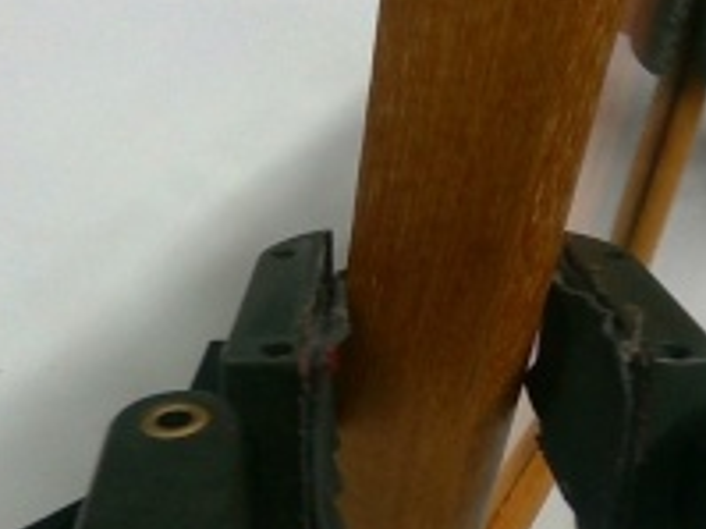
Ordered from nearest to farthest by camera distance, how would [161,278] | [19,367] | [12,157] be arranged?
[19,367] < [161,278] < [12,157]

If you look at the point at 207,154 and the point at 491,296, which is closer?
the point at 491,296

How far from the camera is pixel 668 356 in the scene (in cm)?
7.5

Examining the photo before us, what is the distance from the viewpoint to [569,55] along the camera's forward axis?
0.073 metres

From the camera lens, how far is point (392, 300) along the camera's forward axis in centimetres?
8.6

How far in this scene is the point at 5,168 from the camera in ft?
0.788

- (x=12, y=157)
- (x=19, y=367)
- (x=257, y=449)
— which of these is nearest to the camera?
(x=257, y=449)

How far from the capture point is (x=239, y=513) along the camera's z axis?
61 millimetres

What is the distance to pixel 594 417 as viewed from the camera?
8.1 centimetres

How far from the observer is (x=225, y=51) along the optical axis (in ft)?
0.992

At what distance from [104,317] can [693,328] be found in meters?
0.163

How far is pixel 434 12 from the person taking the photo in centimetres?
7.4

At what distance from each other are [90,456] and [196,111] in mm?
137

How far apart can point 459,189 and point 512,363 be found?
0.023 m

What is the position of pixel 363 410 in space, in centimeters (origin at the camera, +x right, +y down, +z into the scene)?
(0.1, 1.8, 9.3)

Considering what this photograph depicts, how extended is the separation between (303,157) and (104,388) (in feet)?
0.356

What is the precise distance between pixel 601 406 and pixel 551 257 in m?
0.017

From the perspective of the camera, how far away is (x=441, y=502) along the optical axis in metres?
0.095

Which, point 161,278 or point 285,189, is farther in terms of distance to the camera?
point 285,189

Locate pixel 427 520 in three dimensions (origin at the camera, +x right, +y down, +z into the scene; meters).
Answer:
(0.009, 0.032, 0.096)

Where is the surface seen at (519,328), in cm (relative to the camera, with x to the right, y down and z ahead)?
(1.9, 0.7, 8.7)

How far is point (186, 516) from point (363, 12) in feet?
1.016
